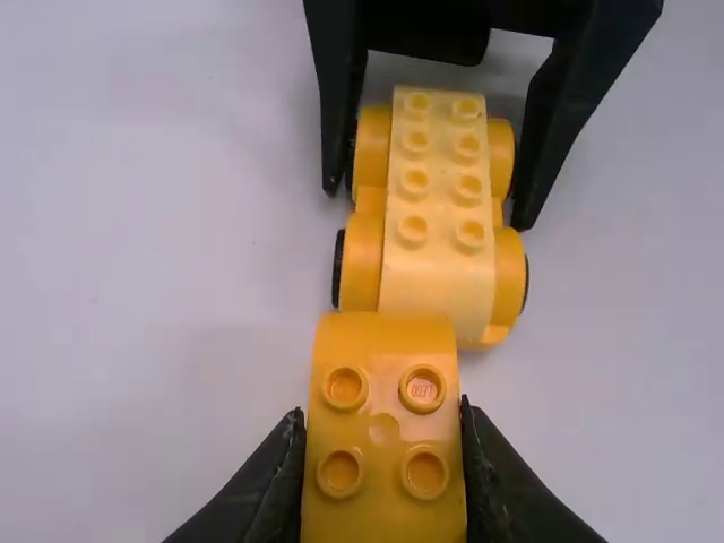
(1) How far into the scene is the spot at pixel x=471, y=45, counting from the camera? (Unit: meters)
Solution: Roughly 0.19 meters.
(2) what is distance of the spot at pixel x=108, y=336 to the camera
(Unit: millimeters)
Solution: Roughly 150 millimeters.
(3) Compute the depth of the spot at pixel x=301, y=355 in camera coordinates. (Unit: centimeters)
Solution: Roughly 15 centimeters.
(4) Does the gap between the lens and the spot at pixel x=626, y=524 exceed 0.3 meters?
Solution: No.
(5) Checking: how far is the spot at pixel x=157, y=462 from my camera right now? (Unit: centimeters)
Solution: Roughly 13 centimeters.
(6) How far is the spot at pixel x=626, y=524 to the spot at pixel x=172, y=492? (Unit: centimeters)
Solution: Roughly 14 centimeters.
